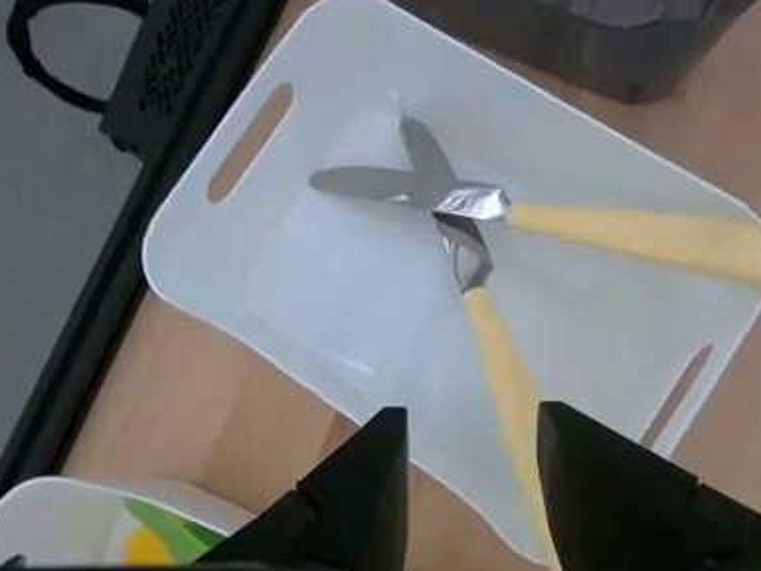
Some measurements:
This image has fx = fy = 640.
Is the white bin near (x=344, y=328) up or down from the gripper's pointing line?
Down.
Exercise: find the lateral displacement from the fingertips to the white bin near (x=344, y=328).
1.6 inches to the left.
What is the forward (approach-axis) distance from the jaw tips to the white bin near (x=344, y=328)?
7.2 inches.
